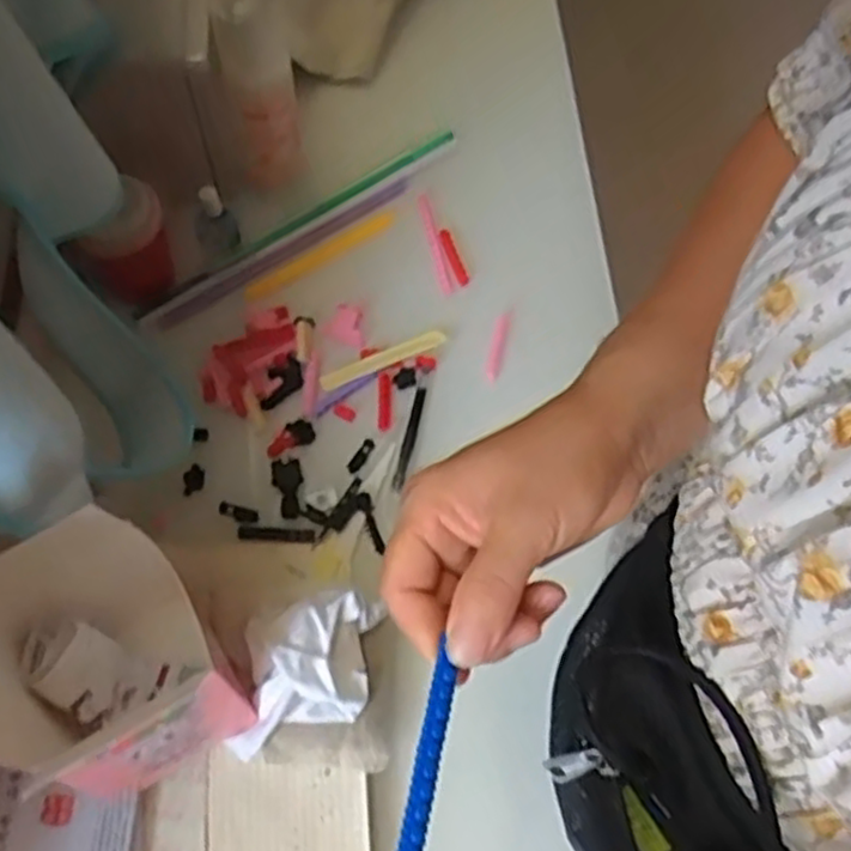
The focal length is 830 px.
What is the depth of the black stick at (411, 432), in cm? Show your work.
Edge pixels: (421, 385), (397, 490)
Actual size ≈ 7.1 cm
Size in the image = √((421 − 397)² + (490 − 385)²) = 108 px
Depth = focal length × actual size ÷ size in the image = 830 × 7.1 ÷ 108 = 54.6 cm
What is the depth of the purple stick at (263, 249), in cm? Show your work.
Edge pixels: (143, 325), (401, 178)
Actual size ≈ 21.9 cm
Size in the image = √((401 − 143)² + (325 − 178)²) = 297 px
Depth = focal length × actual size ÷ size in the image = 830 × 21.9 ÷ 297 = 61.2 cm
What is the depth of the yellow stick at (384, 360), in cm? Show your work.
Edge pixels: (321, 386), (446, 335)
Actual size ≈ 9.1 cm
Size in the image = √((446 − 321)² + (386 − 335)²) = 135 px
Depth = focal length × actual size ÷ size in the image = 830 × 9.1 ÷ 135 = 55.9 cm
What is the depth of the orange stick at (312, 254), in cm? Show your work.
Edge pixels: (245, 297), (394, 214)
Actual size ≈ 12.6 cm
Size in the image = √((394 − 245)² + (297 − 214)²) = 171 px
Depth = focal length × actual size ÷ size in the image = 830 × 12.6 ÷ 171 = 61.2 cm
